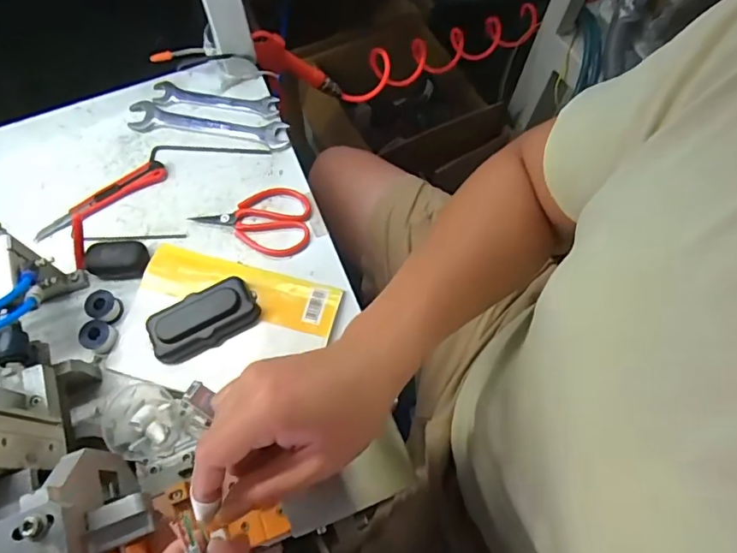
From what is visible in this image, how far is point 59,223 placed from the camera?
0.539 m

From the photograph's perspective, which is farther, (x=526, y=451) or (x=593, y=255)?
(x=526, y=451)

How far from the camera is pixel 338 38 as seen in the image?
103.3 centimetres

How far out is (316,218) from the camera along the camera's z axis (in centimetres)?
55.9

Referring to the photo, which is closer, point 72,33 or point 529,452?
point 529,452

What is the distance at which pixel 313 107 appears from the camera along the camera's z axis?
111.6 cm

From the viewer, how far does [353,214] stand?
68.4cm

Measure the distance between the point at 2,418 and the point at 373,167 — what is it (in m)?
0.524

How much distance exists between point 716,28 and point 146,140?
549 mm

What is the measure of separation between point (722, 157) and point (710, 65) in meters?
0.046

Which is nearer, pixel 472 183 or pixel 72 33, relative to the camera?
pixel 472 183

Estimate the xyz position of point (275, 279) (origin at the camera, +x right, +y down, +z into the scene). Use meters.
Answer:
(-0.099, 0.003, 0.534)

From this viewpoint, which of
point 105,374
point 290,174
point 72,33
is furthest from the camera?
point 72,33

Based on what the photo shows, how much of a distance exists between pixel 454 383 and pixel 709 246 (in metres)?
0.326

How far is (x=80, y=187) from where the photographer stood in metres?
0.568

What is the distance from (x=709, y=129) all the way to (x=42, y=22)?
151.0 cm

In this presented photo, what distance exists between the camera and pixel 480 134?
1.032m

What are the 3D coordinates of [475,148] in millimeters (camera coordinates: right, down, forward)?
(211, -255, 1038)

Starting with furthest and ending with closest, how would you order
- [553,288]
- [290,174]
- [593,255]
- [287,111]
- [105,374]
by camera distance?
[287,111] → [290,174] → [105,374] → [553,288] → [593,255]

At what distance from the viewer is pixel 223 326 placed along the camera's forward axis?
48.9 centimetres

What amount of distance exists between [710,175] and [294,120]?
1002 millimetres

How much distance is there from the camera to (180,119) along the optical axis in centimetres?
60.3

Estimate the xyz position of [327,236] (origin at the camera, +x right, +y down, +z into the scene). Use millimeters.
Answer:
(-45, -43, 554)
